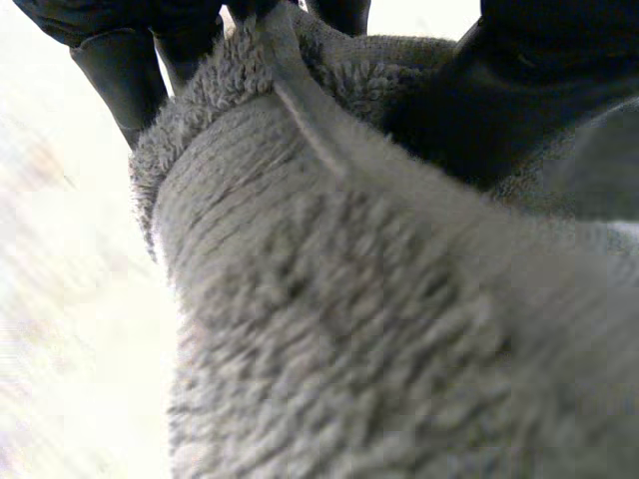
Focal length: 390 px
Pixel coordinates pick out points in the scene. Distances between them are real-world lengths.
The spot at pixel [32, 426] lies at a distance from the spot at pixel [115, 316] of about 16 cm.
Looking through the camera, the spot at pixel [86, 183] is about 48 cm away.
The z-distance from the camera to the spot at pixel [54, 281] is 48 cm.
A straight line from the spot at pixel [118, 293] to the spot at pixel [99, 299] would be 2 cm long.
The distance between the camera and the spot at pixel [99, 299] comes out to 49 cm.
